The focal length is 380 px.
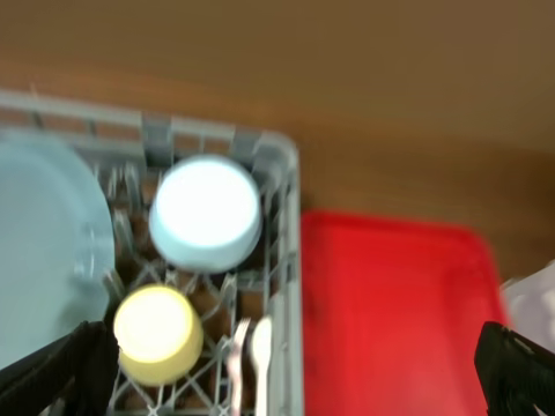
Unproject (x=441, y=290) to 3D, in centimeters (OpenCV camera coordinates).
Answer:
(21.4, 10.8, 47.8)

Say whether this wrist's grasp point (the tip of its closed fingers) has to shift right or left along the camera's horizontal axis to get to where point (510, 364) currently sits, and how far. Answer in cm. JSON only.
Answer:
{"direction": "right", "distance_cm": 4.6}

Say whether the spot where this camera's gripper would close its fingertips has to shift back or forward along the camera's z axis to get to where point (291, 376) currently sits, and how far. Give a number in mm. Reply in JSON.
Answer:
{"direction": "forward", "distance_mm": 208}

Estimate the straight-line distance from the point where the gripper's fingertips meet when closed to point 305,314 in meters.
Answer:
0.34

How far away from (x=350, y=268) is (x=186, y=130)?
25.3 cm

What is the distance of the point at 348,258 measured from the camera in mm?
471

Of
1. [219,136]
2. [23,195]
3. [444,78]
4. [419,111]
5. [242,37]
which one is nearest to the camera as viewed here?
[23,195]

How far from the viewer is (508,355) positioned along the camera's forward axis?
0.08m

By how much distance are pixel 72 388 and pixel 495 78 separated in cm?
60.8

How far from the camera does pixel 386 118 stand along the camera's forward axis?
1.955 feet

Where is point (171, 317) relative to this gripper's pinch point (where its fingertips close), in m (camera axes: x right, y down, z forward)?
(-0.084, 0.049, 0.193)

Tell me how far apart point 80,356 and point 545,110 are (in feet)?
2.32

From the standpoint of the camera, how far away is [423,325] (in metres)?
0.45

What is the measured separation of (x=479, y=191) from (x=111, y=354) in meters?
0.61

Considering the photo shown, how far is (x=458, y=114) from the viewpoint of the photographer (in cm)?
58.7

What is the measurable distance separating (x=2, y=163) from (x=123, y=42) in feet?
0.87

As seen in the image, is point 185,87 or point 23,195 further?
point 185,87

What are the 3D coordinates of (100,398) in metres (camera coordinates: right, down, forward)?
(-0.042, 0.045, 0.090)

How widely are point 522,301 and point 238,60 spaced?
502 mm

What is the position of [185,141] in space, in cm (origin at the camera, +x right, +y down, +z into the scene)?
(-10.1, -7.3, 41.9)

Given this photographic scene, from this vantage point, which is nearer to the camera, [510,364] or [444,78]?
[510,364]

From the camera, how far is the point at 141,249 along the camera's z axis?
41.6 cm

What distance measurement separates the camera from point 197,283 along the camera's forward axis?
0.41 meters

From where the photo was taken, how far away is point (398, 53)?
48.5 cm

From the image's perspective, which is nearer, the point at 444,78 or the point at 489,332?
the point at 489,332

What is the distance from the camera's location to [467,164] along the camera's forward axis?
0.60 meters

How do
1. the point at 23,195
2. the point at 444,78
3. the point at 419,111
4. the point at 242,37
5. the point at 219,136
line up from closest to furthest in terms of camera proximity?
1. the point at 23,195
2. the point at 219,136
3. the point at 242,37
4. the point at 444,78
5. the point at 419,111
